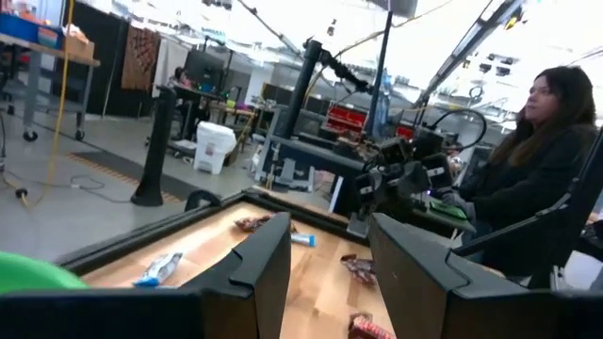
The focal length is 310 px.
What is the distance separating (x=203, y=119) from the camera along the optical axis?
15.489 ft

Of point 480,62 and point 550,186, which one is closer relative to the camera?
point 550,186

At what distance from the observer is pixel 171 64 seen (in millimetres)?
4967

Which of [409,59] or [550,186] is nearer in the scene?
[550,186]

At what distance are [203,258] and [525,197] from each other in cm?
114.1

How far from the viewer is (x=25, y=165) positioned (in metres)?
2.621

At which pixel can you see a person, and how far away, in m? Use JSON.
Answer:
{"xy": [528, 180], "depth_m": 1.111}

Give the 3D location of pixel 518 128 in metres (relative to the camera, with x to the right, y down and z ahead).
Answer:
(0.916, -0.188, 1.290)

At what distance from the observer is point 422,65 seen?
4247mm

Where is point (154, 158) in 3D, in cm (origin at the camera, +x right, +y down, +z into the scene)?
(-126.4, -11.8, 256.1)

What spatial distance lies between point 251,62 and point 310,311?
4.832 metres

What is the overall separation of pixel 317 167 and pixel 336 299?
2.233ft

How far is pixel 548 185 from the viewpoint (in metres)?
1.062

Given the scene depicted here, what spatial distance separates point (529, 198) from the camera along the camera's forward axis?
3.568 ft

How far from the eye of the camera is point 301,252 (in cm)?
60.8

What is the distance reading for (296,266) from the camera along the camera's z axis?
0.549 metres

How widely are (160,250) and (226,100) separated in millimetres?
4532

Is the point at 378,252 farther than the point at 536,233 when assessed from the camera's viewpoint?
No
